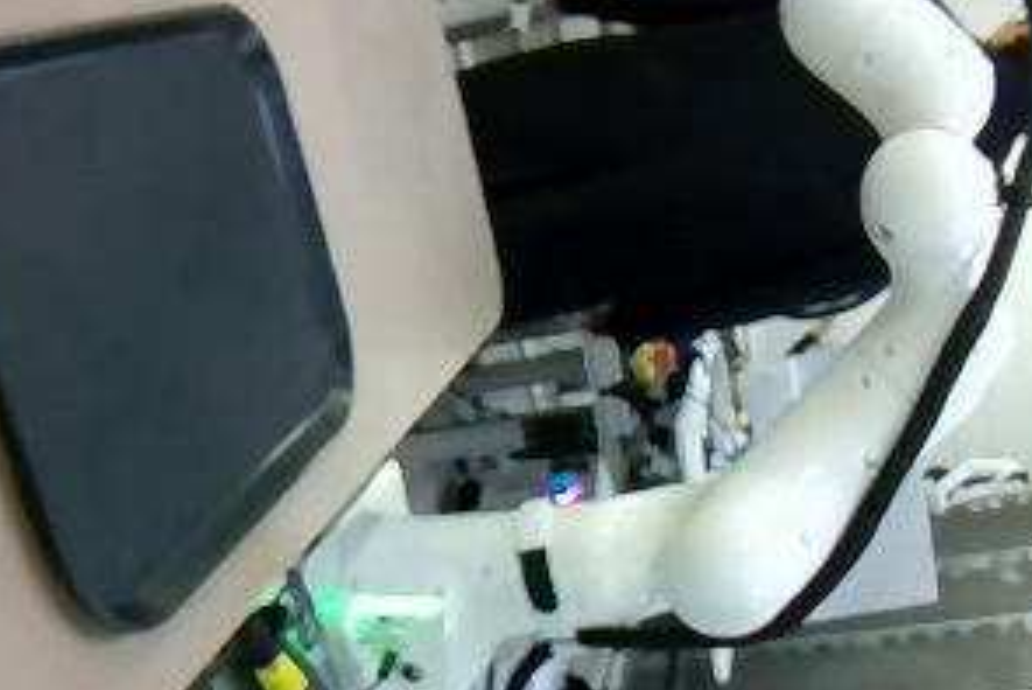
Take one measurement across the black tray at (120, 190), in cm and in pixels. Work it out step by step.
Physical span: about 26.5 cm
Edge pixels: (75, 33), (222, 559)
Span in pixels = sqrt((222 - 75)^2 + (559 - 33)^2) = 546 px
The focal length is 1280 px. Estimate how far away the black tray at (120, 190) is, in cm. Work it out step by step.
Depth = focal length * physical span / span in pixels = 1280 * 26.5 / 546 = 62.1 cm
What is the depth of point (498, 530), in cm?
108.6
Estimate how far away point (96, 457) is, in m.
0.553
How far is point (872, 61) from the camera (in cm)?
101.0
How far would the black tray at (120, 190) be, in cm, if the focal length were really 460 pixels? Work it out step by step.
Depth = focal length * physical span / span in pixels = 460 * 26.5 / 546 = 22.3 cm
